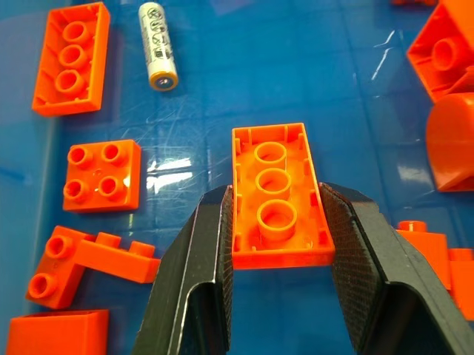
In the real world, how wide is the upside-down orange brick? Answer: ~2.9 centimetres
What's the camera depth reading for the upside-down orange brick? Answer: ~9.6 centimetres
